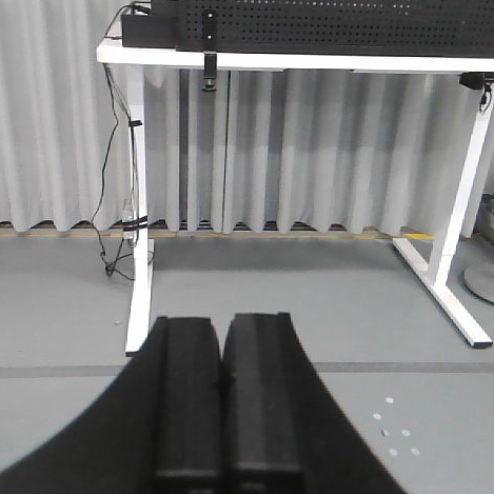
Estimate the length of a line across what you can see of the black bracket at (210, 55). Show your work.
Real size: about 17.7 cm
Edges: (210, 10), (210, 92)
Size in pixels = 92 - 10 = 82 px
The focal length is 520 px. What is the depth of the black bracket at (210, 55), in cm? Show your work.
Distance = focal length * real size / size in pixels = 520 * 17.7 / 82 = 112.2 cm
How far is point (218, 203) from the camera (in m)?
2.096
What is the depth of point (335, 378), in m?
1.440
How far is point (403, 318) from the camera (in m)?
1.705
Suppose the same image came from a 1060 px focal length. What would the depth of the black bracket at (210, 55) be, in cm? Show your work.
Distance = focal length * real size / size in pixels = 1060 * 17.7 / 82 = 228.8 cm
